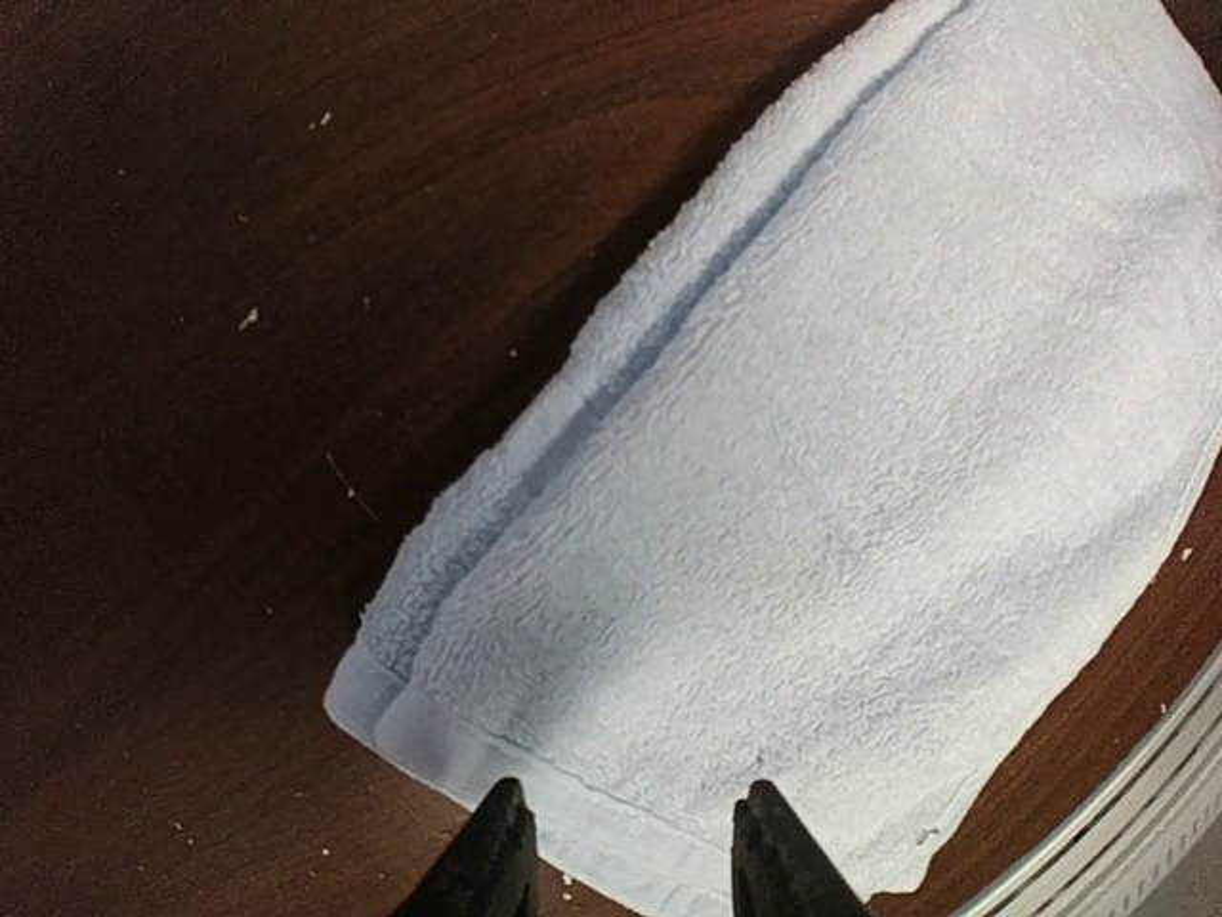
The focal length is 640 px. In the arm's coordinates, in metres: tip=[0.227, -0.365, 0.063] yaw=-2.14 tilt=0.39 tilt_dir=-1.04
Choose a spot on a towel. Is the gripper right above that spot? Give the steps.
Towel: at (850, 476)
Spot straight below the gripper: (599, 708)
Gap right in the image ≈ 0.056 m
Gap up in the image ≈ 0.049 m
Image right, in the arm's axes = (cos(yaw), sin(yaw)) = (cos(-2.14), sin(-2.14)) = (-0.539, -0.842)
Image up, in the arm's axes = (-sin(yaw), cos(yaw)) = (0.842, -0.539)
Move = gap right × image right + gap up × image up = 0.056 × (-0.539, -0.842) + 0.049 × (0.842, -0.539) = (0.011, -0.074) m
New position = tip + move = (0.227, -0.365) + (0.011, -0.074) = (0.238, -0.439) m
Distance to move = √(0.011² + (-0.074)²) = 0.075 m
Lined up (within 0.02 m)? 0.075 ≥ 0.02, so no
